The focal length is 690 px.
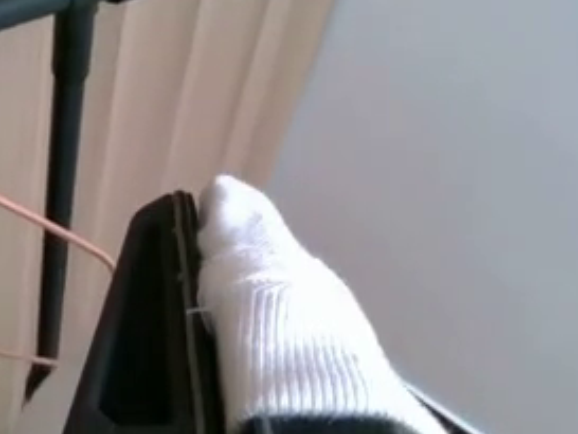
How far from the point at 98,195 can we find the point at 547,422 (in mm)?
1106

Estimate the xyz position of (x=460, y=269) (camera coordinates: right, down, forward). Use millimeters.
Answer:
(342, 111, 1529)

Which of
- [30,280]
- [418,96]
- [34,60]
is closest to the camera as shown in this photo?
[34,60]

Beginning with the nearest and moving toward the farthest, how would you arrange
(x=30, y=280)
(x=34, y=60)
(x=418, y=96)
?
(x=34, y=60) < (x=30, y=280) < (x=418, y=96)

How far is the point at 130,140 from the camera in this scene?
1.019 m

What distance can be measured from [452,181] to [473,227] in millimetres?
104

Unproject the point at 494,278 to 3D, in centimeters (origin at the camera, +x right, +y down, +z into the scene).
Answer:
(39.9, 12.5, 149.8)

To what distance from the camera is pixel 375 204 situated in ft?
5.100

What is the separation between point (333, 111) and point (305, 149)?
11.7cm

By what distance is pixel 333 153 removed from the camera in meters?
1.550

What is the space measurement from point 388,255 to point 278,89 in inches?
17.70

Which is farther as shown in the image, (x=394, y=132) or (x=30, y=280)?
(x=394, y=132)

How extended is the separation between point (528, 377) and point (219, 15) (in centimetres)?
101.0

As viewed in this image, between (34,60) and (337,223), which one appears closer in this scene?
(34,60)

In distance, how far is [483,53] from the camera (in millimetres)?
1311

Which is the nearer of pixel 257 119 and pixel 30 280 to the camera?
pixel 30 280

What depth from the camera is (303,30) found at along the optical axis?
1.357 metres

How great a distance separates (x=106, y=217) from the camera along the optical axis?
3.535 ft

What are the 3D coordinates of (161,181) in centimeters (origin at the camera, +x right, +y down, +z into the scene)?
(-22.5, -6.4, 119.9)

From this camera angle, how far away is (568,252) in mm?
1397

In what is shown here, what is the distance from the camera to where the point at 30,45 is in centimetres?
71.8

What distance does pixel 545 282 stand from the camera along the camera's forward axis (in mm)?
1444

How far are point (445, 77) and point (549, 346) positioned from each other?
582mm
